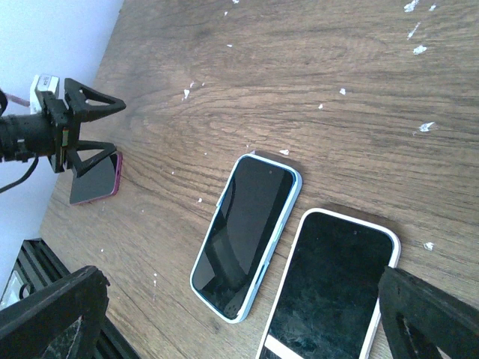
The gripper tips — how far from the phone at pixel x=255, y=203? 18.0 cm
From the jaws, how far left or right is the white case at pixel x=263, y=265? right: 1.9 cm
From the tips of the fingers, how far forward along the approach axis is the white case at pixel x=263, y=265? 12.8 cm
